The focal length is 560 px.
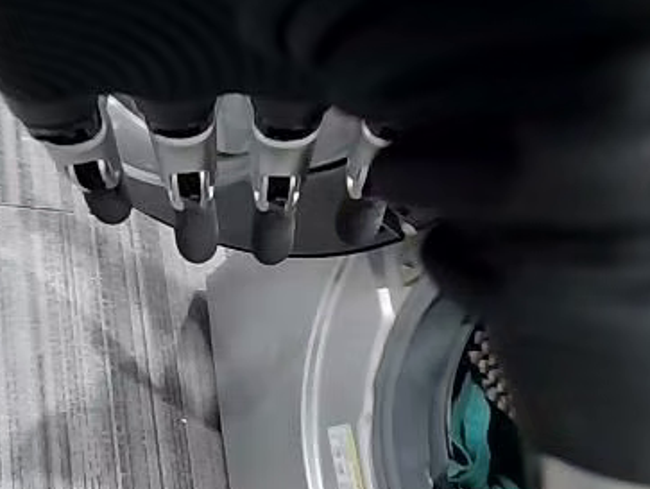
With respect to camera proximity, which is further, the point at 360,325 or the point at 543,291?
the point at 360,325

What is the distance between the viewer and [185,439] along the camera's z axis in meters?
0.565

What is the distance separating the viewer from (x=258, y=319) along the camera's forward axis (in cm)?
53.7

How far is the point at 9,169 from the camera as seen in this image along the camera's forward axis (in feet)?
1.843

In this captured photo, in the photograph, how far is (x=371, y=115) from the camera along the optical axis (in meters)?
0.077

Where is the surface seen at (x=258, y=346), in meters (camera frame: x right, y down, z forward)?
(-0.063, 0.099, 0.531)

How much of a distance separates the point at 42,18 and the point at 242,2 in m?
0.029

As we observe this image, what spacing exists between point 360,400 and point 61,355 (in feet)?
0.994

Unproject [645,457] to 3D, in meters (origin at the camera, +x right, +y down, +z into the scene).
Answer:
(0.038, 0.026, 0.070)

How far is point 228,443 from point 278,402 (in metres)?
0.103

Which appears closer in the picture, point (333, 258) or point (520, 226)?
point (520, 226)

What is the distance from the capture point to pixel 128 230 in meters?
0.613

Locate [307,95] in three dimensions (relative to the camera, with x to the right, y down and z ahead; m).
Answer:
(-0.003, -0.022, 0.089)

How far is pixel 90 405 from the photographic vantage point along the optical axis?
1.712 ft

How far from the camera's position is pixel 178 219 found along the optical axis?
16.1 cm

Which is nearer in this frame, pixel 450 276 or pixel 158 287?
pixel 450 276

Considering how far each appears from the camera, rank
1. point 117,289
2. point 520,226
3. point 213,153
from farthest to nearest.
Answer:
point 117,289, point 213,153, point 520,226

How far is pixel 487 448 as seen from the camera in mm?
416

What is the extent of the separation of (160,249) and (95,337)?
129 millimetres

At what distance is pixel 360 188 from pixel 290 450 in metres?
0.405

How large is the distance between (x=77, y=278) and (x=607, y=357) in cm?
57.4

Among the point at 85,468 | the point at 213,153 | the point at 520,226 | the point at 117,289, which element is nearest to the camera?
the point at 520,226

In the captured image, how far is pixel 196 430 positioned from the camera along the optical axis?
57.5 centimetres
